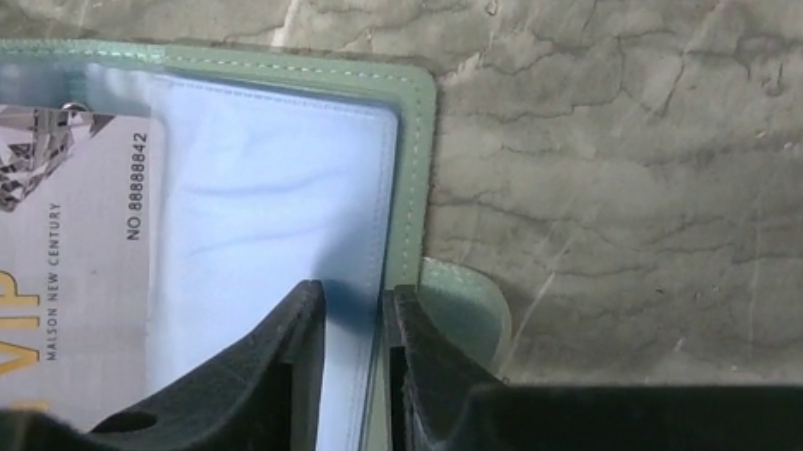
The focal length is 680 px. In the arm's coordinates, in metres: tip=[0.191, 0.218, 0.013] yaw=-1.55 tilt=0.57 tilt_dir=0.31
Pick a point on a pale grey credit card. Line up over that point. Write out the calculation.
Pale grey credit card: at (33, 196)
Where the gripper would land: (369, 285)
Error right in the picture ≈ -0.069 m
Error up in the picture ≈ 0.022 m
Picture right, in the arm's axes = (cos(yaw), sin(yaw)) = (cos(-1.55), sin(-1.55)) = (0.021, -1.000)
Picture up, in the arm's axes = (-sin(yaw), cos(yaw)) = (1.000, 0.021)
Move = error right * picture right + error up * picture up = -0.069 * (0.021, -1.000) + 0.022 * (1.000, 0.021) = (0.021, 0.069) m
Target = tip + move = (0.191, 0.218) + (0.021, 0.069) = (0.212, 0.287) m
Distance to move = sqrt(0.021^2 + 0.069^2) = 0.072 m
Lined up before the move (within 0.02 m)? 0.072 >= 0.02, so no
